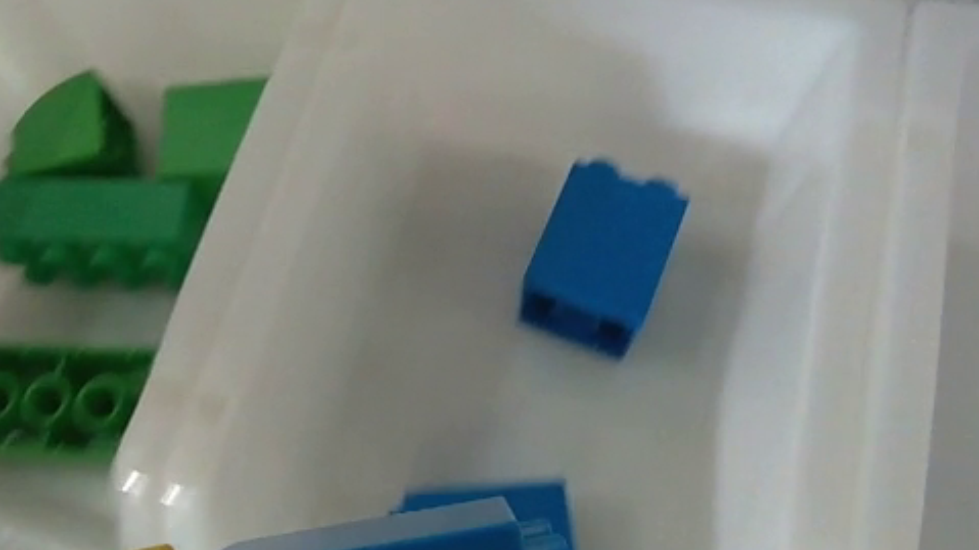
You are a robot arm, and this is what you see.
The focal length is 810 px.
> Looking from the camera, where would a wedge on the blue lego near column 595, row 268 stop it from drifting sideways into the green brick near column 72, row 133, left or right?
[1] left
[2] right
1
> If every pixel's x is replaced by image width minus x, does the green lego near column 9, row 399 then sit to the right or left of the blue lego near column 595, row 268?
[1] left
[2] right
2
> Suppose the green lego near column 9, row 399 gets flicked horizontally so it crosses the whole picture before leaving. Does it go left or right?
[1] right
[2] left
1
> Turn the image a quarter turn anticlockwise: which of the blue lego near column 595, row 268 or the green brick near column 72, row 133 is then nearer the right-hand edge?
[1] the green brick
[2] the blue lego
2
> If rows were numbered upward starting from the bottom edge, which of the blue lego near column 595, row 268 or the green brick near column 72, row 133 would be in a lower-numbered row?
[1] the green brick
[2] the blue lego
2
